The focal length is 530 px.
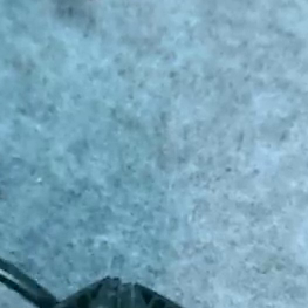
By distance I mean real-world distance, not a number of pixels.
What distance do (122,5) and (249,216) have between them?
0.057 m

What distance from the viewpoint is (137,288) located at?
11.8cm

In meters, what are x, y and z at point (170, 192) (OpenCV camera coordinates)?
(0.004, 0.009, 0.124)

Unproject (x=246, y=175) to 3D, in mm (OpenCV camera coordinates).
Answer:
(22, 5, 125)

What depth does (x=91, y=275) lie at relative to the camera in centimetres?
12.5

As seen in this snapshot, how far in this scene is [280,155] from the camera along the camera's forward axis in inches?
4.91

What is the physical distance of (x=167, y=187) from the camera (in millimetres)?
124

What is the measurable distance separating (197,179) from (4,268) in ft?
0.164

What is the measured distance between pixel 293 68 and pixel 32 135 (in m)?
0.062

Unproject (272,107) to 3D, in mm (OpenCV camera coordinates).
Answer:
(28, -11, 124)

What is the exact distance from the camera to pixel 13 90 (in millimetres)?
123

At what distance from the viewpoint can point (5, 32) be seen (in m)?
0.123

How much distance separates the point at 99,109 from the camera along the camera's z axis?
0.124 metres

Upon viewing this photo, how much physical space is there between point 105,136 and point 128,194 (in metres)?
0.015

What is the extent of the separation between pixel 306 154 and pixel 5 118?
0.071 m

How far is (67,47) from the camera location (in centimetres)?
12.3

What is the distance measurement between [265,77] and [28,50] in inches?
2.15

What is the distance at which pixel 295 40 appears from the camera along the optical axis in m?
0.124
